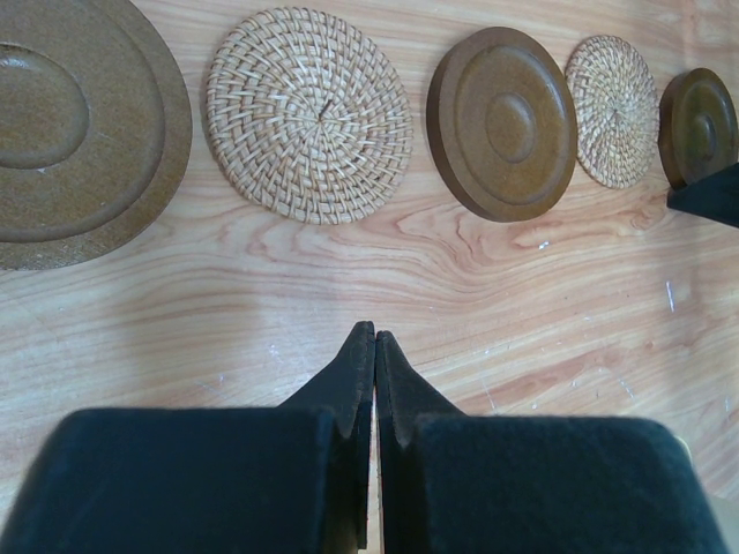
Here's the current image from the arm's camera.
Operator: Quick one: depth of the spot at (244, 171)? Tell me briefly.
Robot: Seen from the camera, the spot at (244, 171) lies at a depth of 19.0 centimeters.
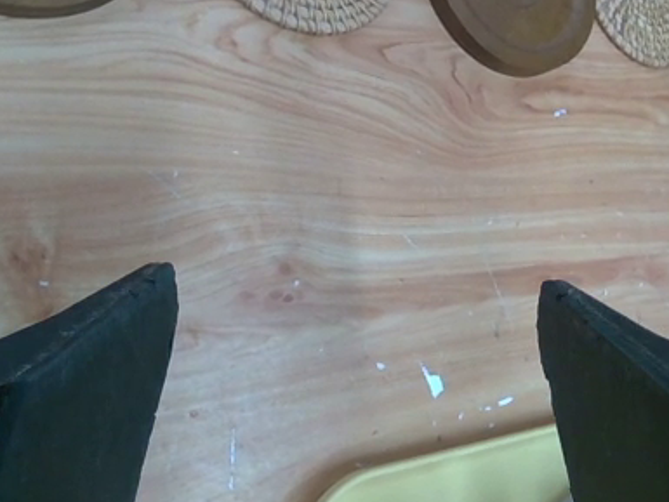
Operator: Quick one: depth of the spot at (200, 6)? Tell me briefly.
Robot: Seen from the camera, the spot at (200, 6) lies at a depth of 26.2 centimeters.
